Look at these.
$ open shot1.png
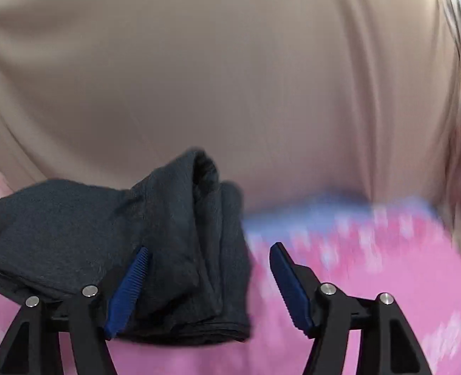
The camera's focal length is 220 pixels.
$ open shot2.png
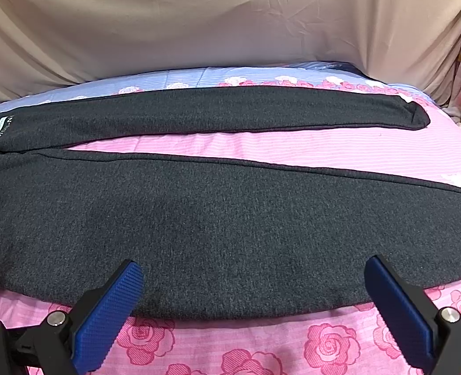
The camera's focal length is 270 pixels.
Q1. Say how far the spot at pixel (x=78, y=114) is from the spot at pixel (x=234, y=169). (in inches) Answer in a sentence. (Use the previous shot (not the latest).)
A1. It comes to 12.0 inches.

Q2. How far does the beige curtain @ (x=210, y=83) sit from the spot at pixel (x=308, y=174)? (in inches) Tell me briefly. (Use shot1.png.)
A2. ~10.0 inches

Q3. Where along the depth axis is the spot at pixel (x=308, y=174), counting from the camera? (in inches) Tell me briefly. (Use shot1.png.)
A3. Looks like 16.5 inches.

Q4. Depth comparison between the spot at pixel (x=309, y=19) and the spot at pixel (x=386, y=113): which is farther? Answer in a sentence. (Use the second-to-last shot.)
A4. The more distant is the spot at pixel (x=386, y=113).

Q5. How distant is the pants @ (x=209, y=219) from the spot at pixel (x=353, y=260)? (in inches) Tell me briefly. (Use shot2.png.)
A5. About 4.4 inches.

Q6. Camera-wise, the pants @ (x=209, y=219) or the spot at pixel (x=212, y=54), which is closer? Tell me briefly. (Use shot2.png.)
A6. the pants @ (x=209, y=219)

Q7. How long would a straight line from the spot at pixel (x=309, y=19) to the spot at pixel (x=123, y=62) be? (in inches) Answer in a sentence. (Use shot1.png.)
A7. I get 12.0 inches.

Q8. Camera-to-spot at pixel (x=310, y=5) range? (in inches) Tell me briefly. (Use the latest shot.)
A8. Depth: 15.8 inches.

